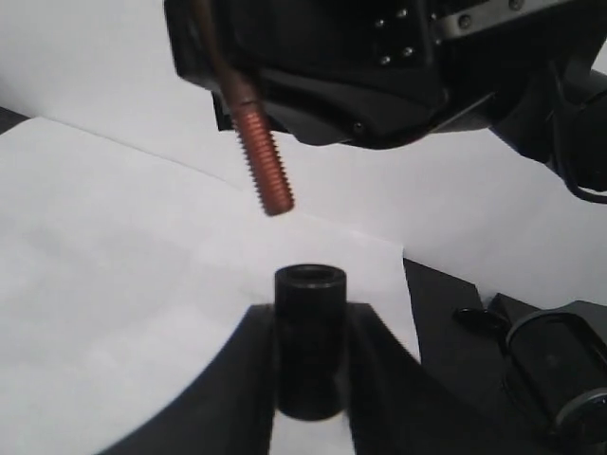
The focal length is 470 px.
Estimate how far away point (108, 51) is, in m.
0.59
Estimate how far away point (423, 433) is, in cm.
6.5
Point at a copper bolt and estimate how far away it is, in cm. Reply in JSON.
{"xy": [265, 161], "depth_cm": 12.9}
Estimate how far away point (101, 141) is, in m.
0.66
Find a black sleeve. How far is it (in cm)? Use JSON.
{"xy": [311, 313], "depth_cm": 10.3}
